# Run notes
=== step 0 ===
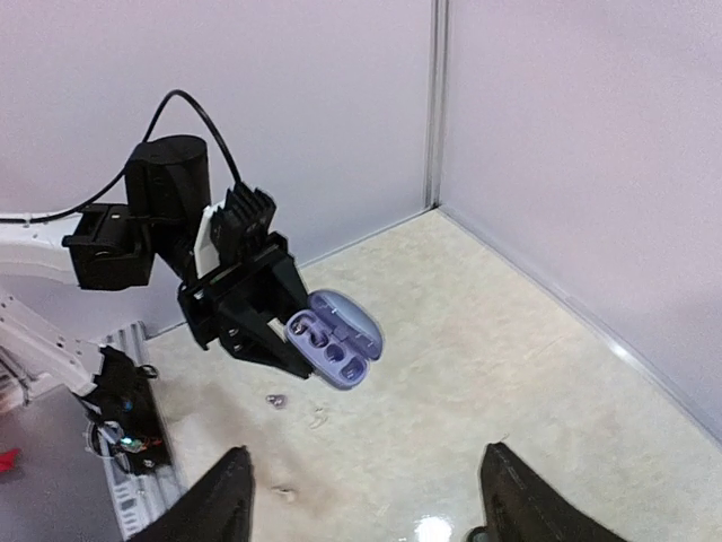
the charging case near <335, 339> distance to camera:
25.2 centimetres.
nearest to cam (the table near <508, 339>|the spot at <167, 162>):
The spot at <167, 162>.
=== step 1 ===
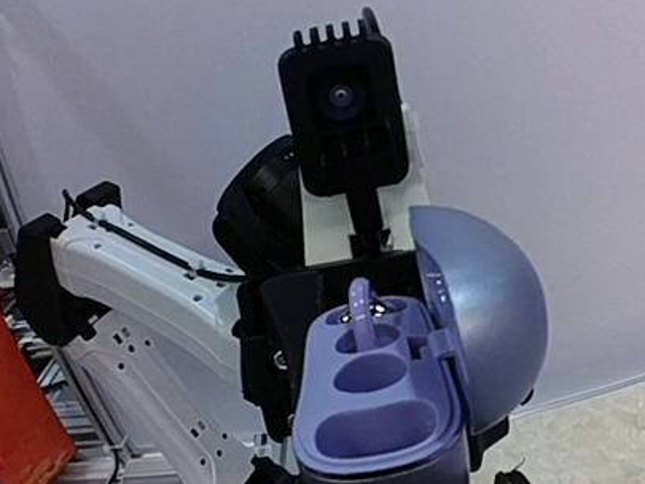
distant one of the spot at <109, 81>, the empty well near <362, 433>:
The spot at <109, 81>.
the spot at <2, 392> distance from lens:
64.8 centimetres.
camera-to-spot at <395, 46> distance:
52.7 centimetres.
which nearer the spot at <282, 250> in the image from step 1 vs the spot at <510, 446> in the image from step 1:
The spot at <282, 250> in the image from step 1.
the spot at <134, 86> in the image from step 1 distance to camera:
54.9 centimetres.
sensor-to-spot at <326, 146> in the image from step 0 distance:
70.3 centimetres.
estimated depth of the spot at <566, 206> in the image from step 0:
61.7 centimetres.
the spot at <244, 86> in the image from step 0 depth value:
54.7 centimetres.
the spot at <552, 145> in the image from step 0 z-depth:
59.0 centimetres.
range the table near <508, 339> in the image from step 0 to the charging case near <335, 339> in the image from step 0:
46.2 centimetres.
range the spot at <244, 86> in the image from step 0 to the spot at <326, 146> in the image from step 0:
20.5 centimetres.
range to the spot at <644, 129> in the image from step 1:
55.2 centimetres.
